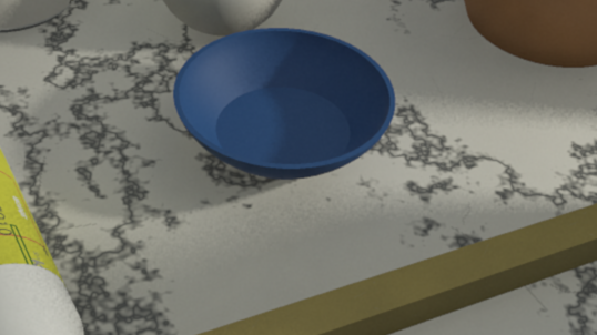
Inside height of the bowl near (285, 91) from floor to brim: 1.8 centimeters
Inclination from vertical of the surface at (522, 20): 12°
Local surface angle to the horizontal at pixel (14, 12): 90°
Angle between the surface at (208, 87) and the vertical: 40°
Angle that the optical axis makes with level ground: 43°
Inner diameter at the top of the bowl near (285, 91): 7.7 centimeters
